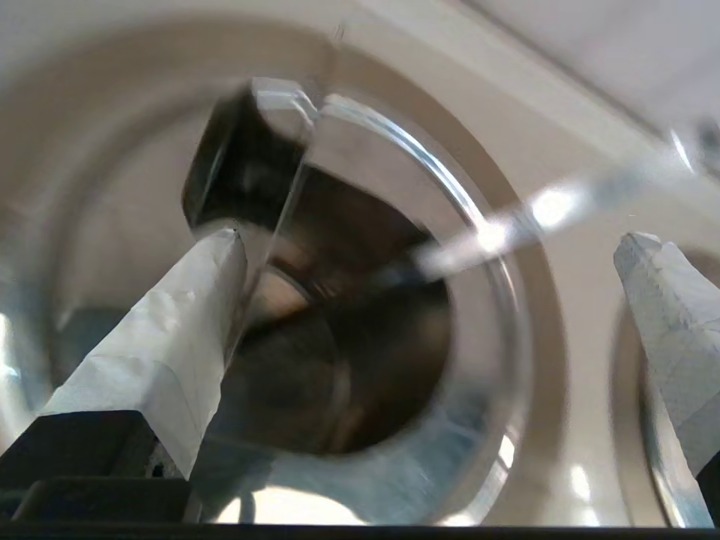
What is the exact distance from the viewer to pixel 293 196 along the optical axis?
0.25 metres

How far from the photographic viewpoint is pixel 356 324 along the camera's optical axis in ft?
0.83

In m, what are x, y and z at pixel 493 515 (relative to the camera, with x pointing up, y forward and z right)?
(-0.131, 0.253, 0.072)

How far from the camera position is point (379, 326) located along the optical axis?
0.26 metres

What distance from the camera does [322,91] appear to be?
0.28m

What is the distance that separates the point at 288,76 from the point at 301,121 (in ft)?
0.09

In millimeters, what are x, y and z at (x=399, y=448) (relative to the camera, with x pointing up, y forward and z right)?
(-90, 244, 20)

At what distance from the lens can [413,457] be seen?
0.24 m

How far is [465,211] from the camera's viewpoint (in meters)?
0.30

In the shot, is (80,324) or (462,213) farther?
(462,213)

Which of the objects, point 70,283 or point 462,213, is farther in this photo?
point 462,213

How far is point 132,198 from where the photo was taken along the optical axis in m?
0.22

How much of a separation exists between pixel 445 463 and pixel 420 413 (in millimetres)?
28

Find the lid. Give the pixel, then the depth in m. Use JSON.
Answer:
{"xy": [283, 97], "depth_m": 0.262}

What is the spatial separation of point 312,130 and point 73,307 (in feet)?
0.47

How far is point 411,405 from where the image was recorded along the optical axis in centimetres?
25.5

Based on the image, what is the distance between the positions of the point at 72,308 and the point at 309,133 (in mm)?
141

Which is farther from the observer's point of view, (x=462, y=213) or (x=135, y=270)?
(x=462, y=213)
